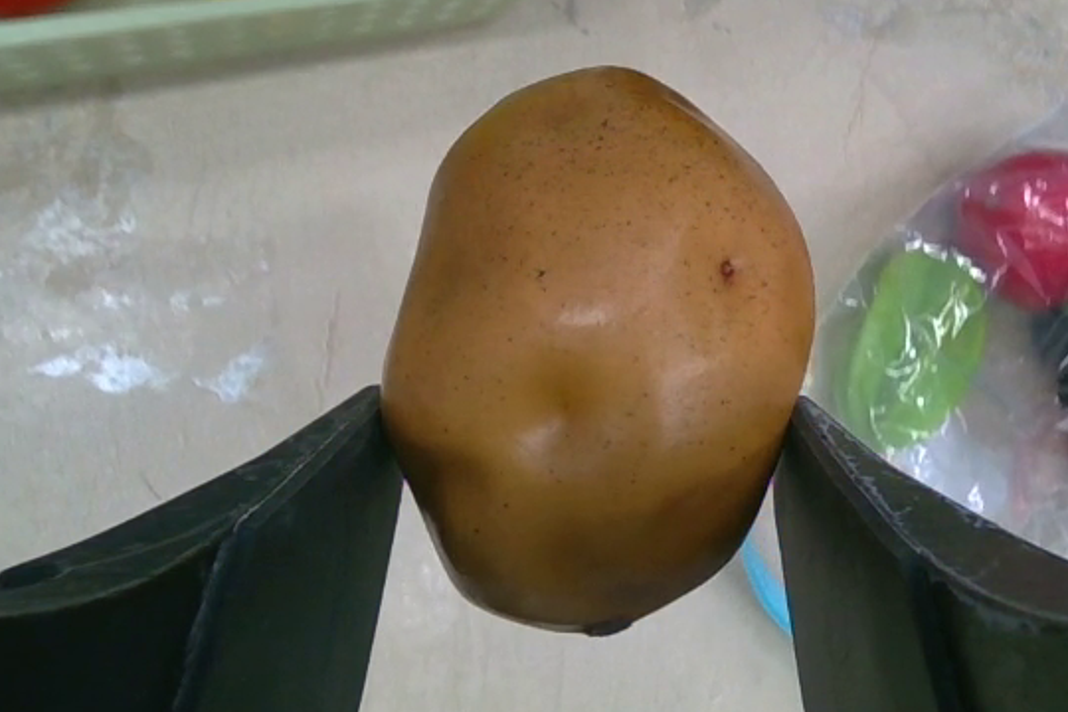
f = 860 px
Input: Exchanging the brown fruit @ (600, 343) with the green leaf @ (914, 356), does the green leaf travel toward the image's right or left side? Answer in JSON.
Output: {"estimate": "left"}
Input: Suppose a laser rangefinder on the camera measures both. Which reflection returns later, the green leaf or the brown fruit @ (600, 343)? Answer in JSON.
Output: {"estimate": "the green leaf"}
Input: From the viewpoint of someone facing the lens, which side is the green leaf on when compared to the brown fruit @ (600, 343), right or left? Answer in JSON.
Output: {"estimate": "left"}
